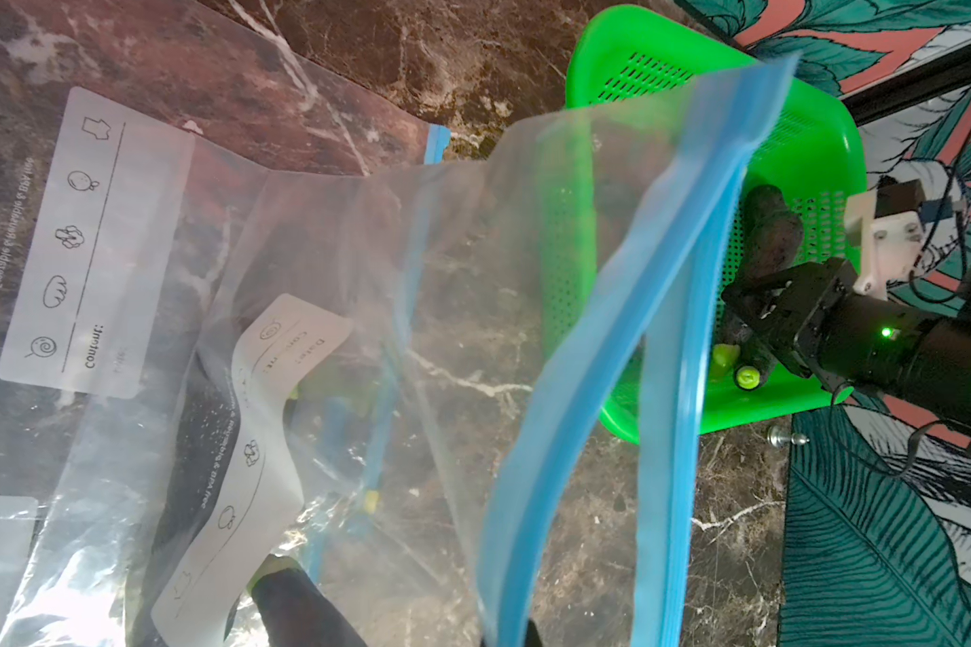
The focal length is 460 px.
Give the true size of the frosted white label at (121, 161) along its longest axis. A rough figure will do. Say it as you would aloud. One hundred thirty-eight millimetres.
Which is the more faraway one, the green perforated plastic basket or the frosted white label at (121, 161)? The green perforated plastic basket.
